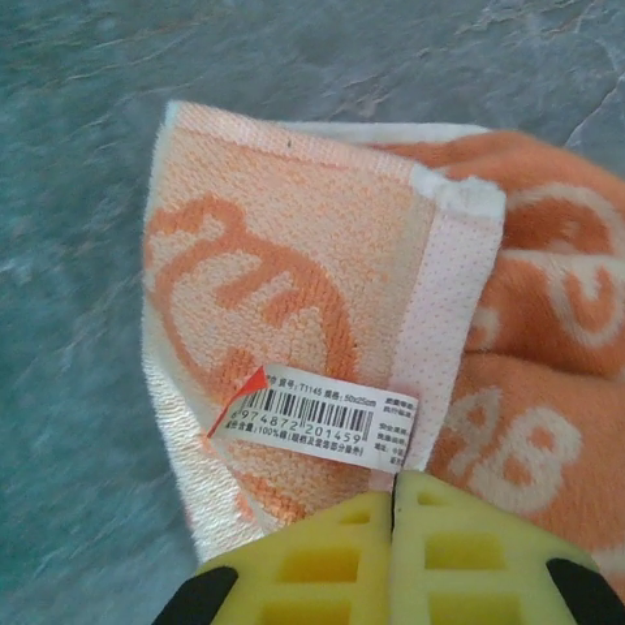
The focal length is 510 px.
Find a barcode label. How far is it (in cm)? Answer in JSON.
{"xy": [322, 417], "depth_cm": 11.2}
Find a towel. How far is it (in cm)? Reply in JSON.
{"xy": [602, 391], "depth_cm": 12.3}
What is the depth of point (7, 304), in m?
0.171
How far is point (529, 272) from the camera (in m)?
0.125
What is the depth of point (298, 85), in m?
0.146
